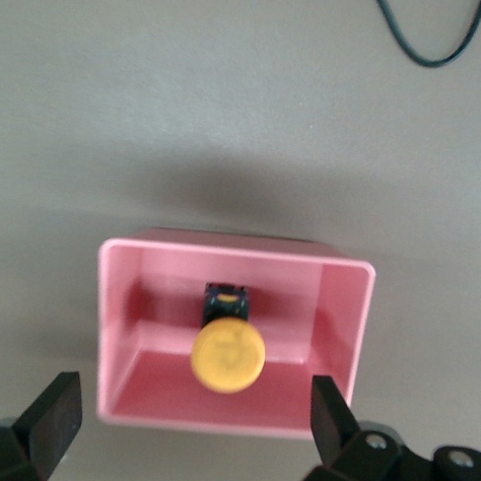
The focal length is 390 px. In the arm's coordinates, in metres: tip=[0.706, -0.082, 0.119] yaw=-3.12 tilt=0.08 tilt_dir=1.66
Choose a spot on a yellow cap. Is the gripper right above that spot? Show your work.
Yellow cap: pixel (228, 351)
Spot straight below the gripper: (203, 340)
Gap right in the picture ≈ 0.013 m
Gap up in the picture ≈ -0.005 m
Picture right, in the arm's axes = (cos(yaw), sin(yaw)) = (cos(-3.12), sin(-3.12)) = (-1.000, -0.022)
Picture up, in the arm's axes = (-sin(yaw), cos(yaw)) = (0.022, -1.000)
Move = gap right * picture right + gap up * picture up = 0.013 * (-1.000, -0.022) + (-0.005) * (0.022, -1.000) = (-0.013, 0.005) m
Target = tip + move = (0.706, -0.082) + (-0.013, 0.005) = (0.693, -0.077) m
Length of the move = sqrt((-0.013)^2 + 0.005^2) = 0.014 m
Lined up (within 0.02 m)? 0.014 < 0.02, so yes
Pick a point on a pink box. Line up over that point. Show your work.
Pink box: pixel (310, 293)
Spot straight below the gripper: (203, 340)
Gap right in the picture ≈ 0.073 m
Gap up in the picture ≈ -0.002 m
Picture right, in the arm's axes = (cos(yaw), sin(yaw)) = (cos(-3.12), sin(-3.12)) = (-1.000, -0.022)
Picture up, in the arm's axes = (-sin(yaw), cos(yaw)) = (0.022, -1.000)
Move = gap right * picture right + gap up * picture up = 0.073 * (-1.000, -0.022) + (-0.002) * (0.022, -1.000) = (-0.073, 0.000) m
Target = tip + move = (0.706, -0.082) + (-0.073, 0.000) = (0.633, -0.082) m
Length of the move = sqrt((-0.073)^2 + 0.000^2) = 0.073 m
Lined up before moving (within 0.02 m)? 0.073 >= 0.02, so no
